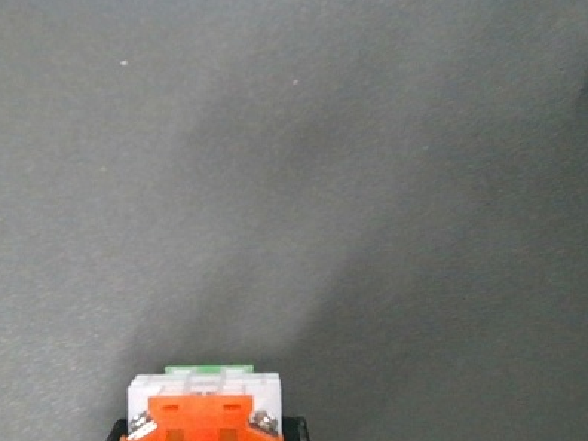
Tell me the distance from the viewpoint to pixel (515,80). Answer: Close to 0.161 m.
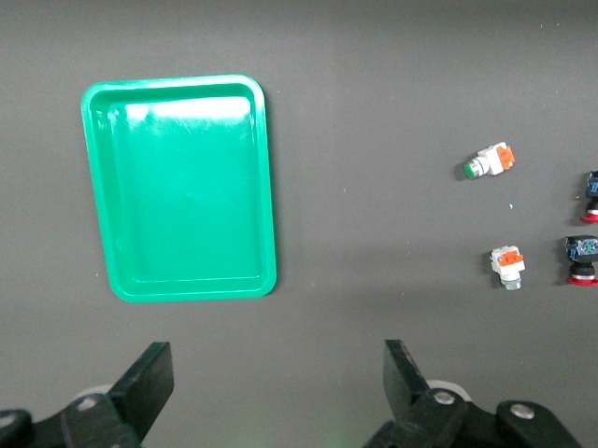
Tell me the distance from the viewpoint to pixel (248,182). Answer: Close to 0.559 m.
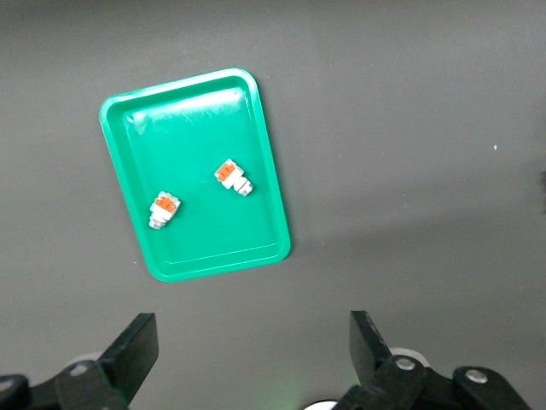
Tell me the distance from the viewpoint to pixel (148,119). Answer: Close to 0.560 m.
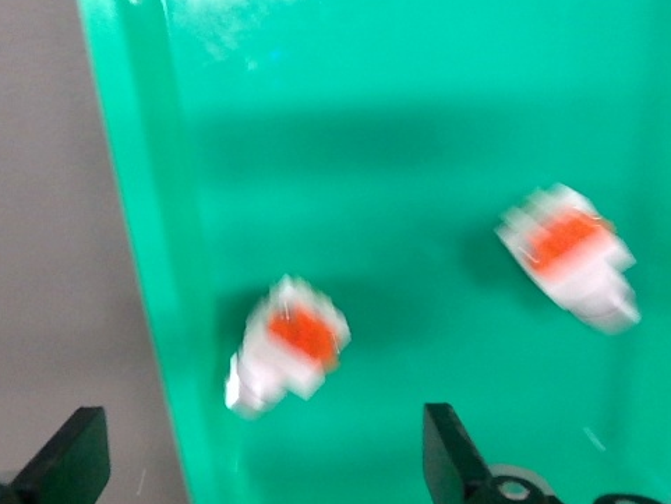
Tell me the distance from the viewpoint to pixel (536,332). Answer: Close to 0.290 m.
